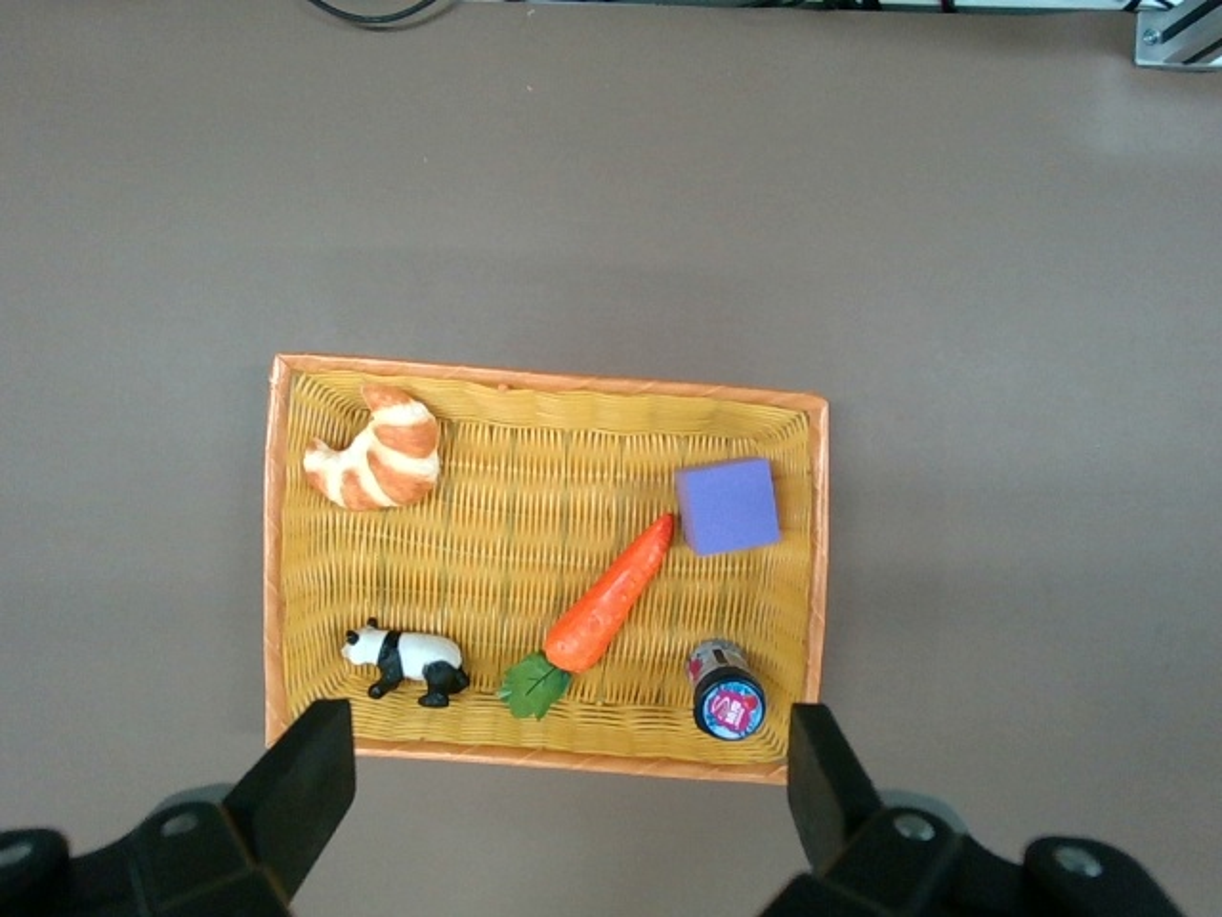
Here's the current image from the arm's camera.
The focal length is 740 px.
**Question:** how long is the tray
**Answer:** 395 millimeters

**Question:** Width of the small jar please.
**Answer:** 44 millimeters

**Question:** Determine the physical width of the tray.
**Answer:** 277 millimeters

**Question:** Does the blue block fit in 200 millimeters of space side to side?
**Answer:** Yes

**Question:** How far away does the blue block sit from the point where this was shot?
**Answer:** 519 millimeters

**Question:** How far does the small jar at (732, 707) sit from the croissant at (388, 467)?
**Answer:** 292 millimeters

